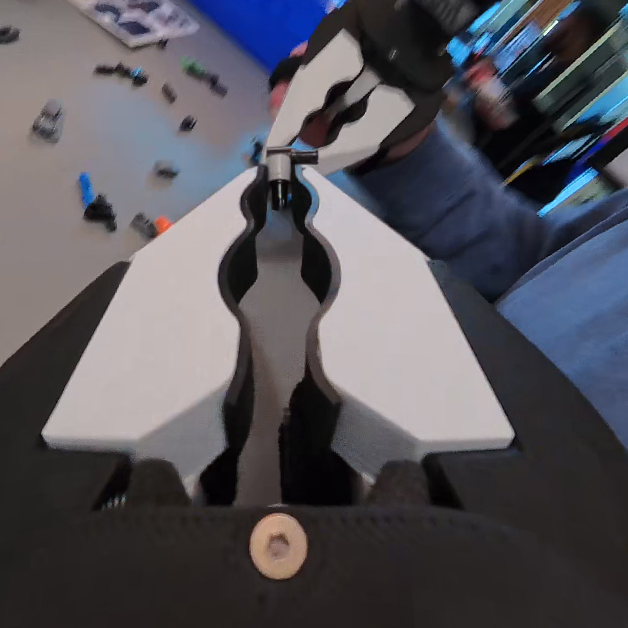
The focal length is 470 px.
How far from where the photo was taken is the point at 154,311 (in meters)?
0.08

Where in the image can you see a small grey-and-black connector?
(282, 163)

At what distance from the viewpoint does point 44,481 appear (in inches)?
2.43

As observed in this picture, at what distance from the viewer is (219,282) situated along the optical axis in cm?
8.9

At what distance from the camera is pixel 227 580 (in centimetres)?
5.3

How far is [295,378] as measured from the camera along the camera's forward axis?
27.8 cm

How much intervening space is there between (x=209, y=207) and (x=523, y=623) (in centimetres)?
8.8

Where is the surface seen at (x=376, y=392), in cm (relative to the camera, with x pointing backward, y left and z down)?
(-7.4, -0.9, 1.0)

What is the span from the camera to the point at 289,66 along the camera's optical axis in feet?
0.90

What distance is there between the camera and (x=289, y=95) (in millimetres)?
243

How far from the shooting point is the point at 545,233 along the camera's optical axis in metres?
0.45

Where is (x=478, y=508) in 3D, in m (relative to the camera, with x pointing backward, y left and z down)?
(-0.063, -0.019, 0.022)
